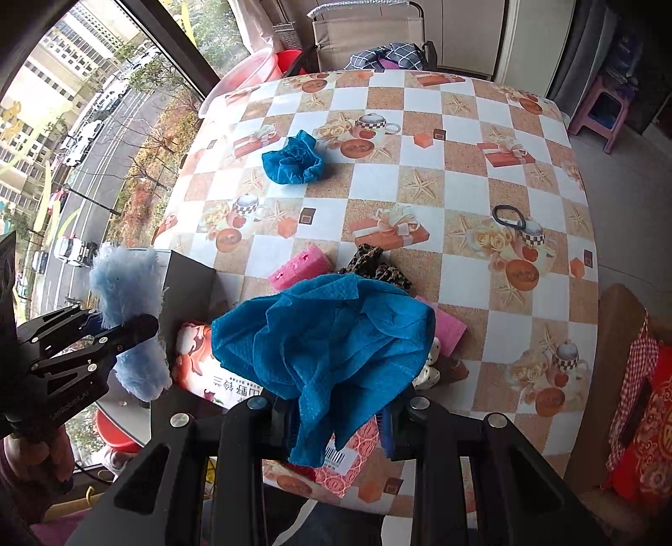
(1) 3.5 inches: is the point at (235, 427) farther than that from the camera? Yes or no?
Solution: No
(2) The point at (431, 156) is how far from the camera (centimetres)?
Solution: 32.7 centimetres
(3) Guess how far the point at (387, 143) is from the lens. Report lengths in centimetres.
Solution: 34.6 centimetres
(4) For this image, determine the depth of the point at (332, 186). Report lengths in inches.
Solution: 13.8 inches
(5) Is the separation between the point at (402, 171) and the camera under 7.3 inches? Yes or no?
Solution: No
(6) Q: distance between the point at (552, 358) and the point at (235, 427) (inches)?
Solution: 14.0 inches
